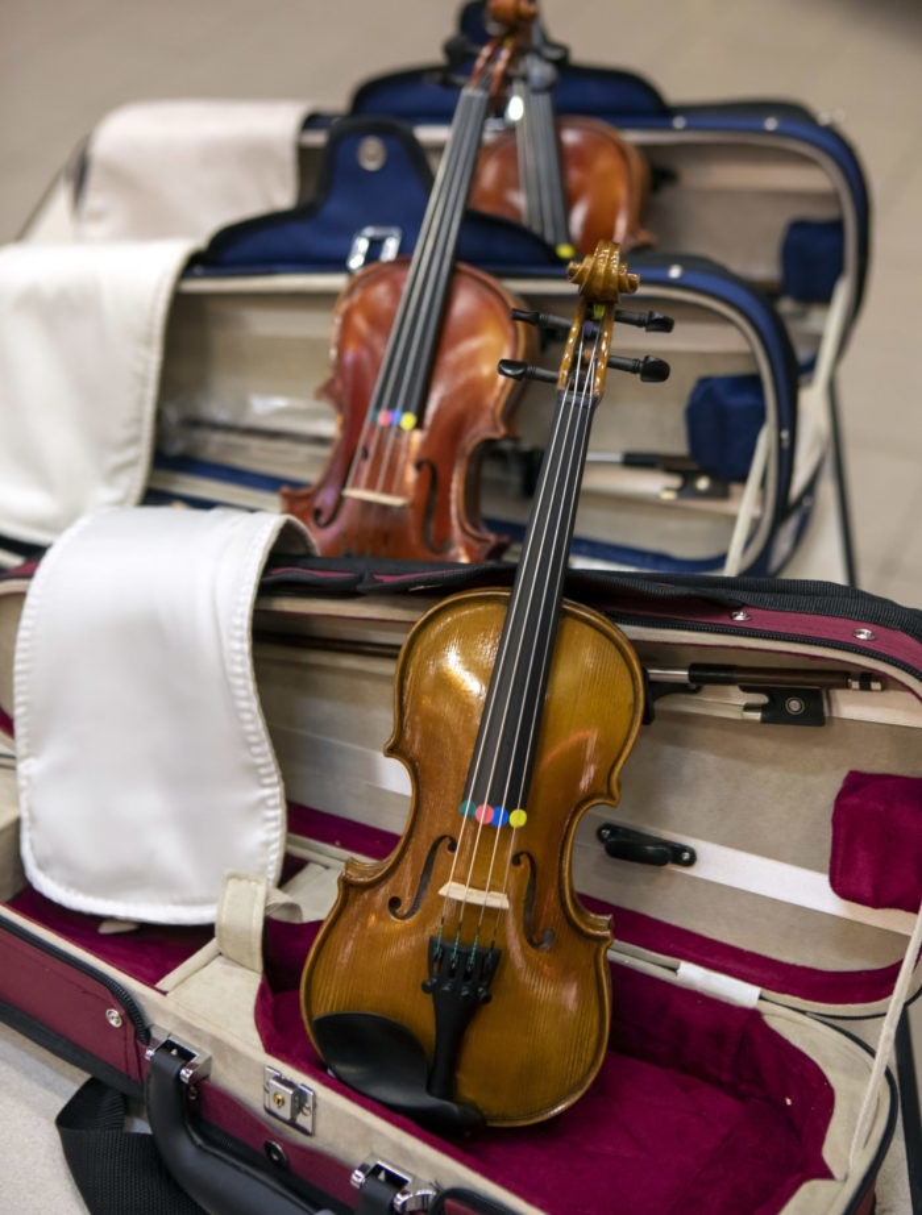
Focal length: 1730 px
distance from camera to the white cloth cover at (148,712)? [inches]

Roughly 42.6 in.

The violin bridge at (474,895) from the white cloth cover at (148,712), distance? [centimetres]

Roughly 26.5 cm.

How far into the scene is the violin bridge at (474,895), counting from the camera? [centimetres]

Roughly 93.9 cm.

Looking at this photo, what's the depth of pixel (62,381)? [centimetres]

Roughly 141.7 cm.

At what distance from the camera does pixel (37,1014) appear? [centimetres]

Roughly 107.7 cm.

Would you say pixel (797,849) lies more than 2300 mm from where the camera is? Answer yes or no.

No.

